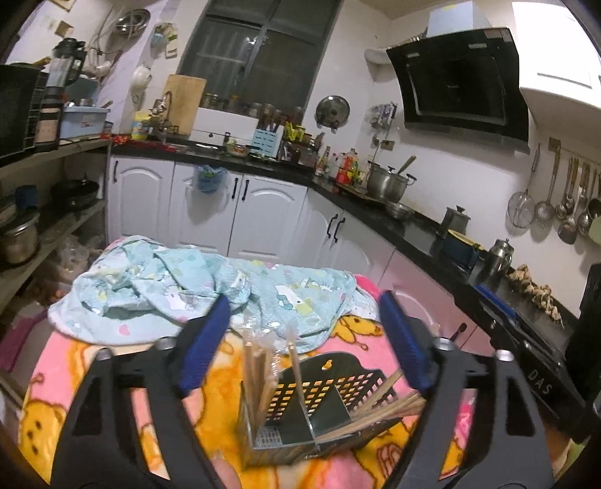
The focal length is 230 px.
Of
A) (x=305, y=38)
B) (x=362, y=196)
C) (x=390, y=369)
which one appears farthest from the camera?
(x=305, y=38)

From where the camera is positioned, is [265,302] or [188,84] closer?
[265,302]

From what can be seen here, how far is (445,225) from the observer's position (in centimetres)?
93.3

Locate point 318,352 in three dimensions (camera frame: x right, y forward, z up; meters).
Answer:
(0.034, 0.410, -0.205)

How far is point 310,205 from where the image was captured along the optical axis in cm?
140.0

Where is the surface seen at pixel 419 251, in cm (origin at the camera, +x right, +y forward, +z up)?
(35.4, 63.6, -2.3)

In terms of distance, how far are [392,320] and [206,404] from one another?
0.295 metres

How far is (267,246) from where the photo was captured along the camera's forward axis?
5.061 ft

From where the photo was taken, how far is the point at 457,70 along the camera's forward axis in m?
0.723

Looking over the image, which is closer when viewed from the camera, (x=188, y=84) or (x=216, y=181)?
(x=216, y=181)

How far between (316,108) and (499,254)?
67.47 inches

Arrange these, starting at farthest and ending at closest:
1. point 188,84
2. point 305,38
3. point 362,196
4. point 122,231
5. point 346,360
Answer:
point 305,38 → point 188,84 → point 122,231 → point 362,196 → point 346,360

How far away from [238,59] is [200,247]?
1.586 m

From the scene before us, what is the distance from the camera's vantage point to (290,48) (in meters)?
1.496

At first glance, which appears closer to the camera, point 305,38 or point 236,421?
point 236,421

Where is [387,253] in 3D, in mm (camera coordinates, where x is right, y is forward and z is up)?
(306, 780, -31)

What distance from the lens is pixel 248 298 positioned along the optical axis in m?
0.461

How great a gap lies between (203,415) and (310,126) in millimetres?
1973

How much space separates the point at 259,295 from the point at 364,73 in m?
2.158

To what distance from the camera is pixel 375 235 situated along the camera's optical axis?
2.810ft

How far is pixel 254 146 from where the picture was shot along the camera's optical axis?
65.01 inches

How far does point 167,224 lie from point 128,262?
93.6 cm

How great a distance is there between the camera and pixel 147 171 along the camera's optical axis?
3.500 feet
